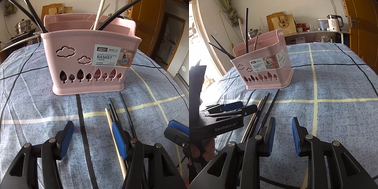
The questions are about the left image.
Tell me if the pink basket at (78, 58) is beyond 1.9 inches from the camera. Yes
How far is the bench at (20, 101) from me, looking through this camera in inches? 5.1 inches
distance from camera to point (25, 70) in inches? 7.8 inches
Q: distance between point (150, 46) and the pink basket at (78, 58) in inches? 72.7 inches
